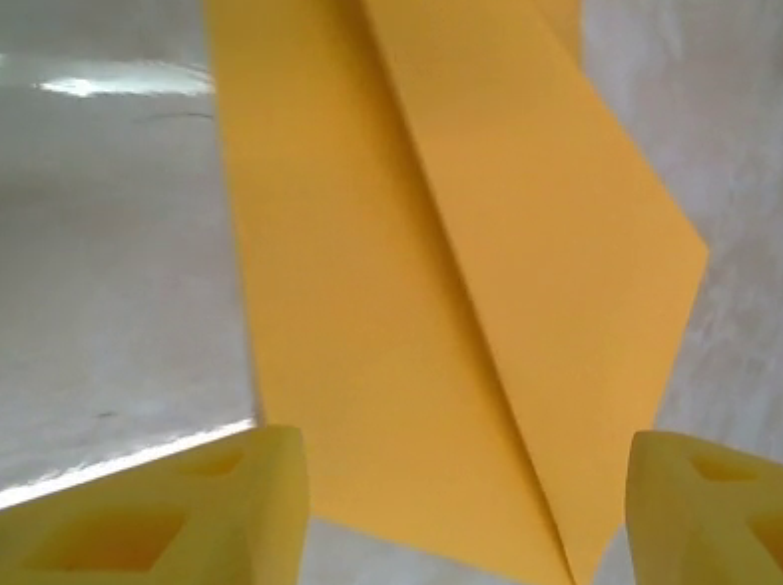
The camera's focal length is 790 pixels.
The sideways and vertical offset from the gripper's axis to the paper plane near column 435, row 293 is 0.7 cm to the left and 2.3 cm down.
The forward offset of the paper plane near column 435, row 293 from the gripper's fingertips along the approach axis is 7.1 cm.
